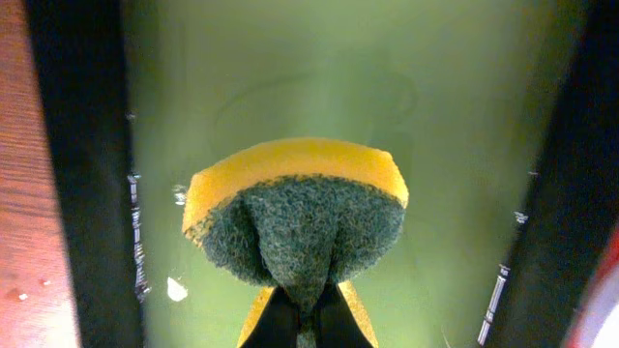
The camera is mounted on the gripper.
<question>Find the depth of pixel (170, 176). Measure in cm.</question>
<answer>15.0 centimeters.</answer>
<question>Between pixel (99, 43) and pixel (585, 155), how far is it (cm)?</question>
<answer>18.1 centimeters.</answer>
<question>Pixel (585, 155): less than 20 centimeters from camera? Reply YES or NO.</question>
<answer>YES.</answer>
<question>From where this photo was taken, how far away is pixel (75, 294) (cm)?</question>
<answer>12.7 centimeters.</answer>
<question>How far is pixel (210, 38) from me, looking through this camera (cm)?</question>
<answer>12.9 centimeters.</answer>
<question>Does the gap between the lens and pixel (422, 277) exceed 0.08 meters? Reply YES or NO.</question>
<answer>YES.</answer>
